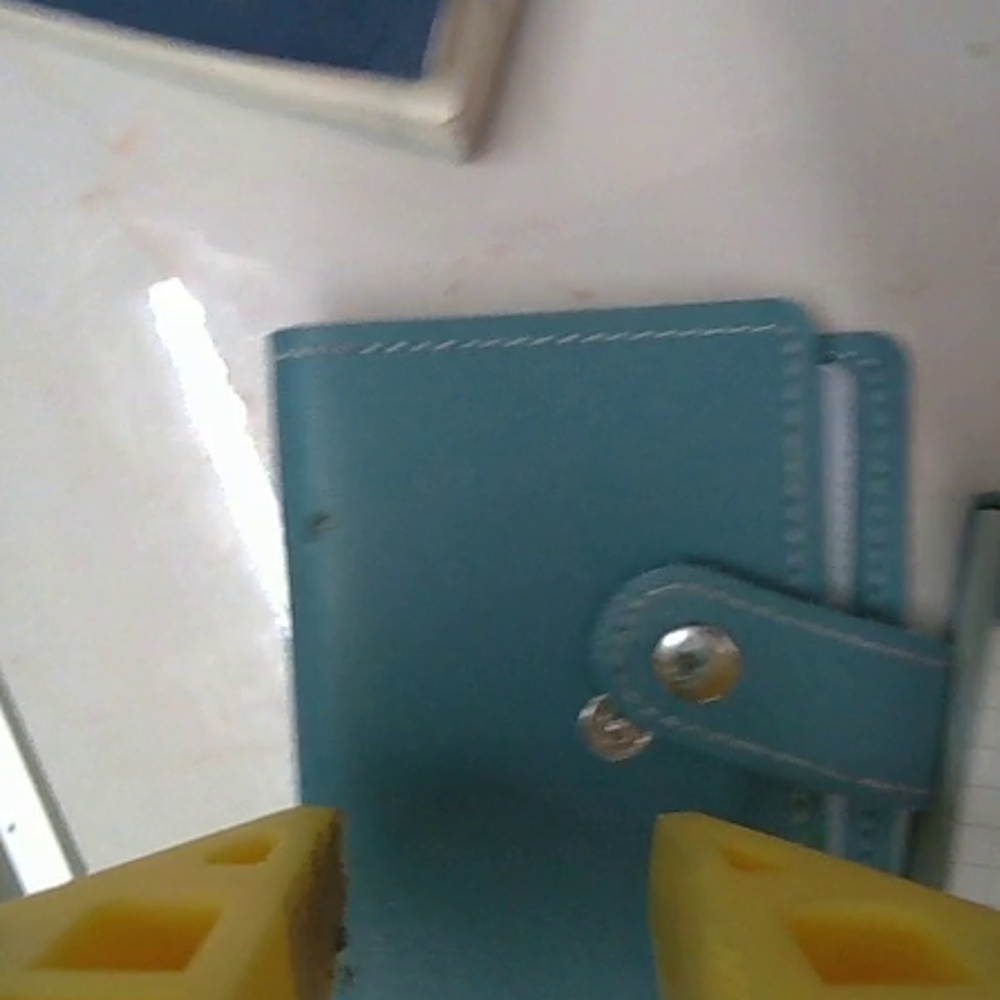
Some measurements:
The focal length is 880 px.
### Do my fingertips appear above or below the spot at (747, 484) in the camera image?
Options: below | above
below

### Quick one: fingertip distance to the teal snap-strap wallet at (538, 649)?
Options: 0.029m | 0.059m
0.029m

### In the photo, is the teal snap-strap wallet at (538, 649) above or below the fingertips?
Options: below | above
above

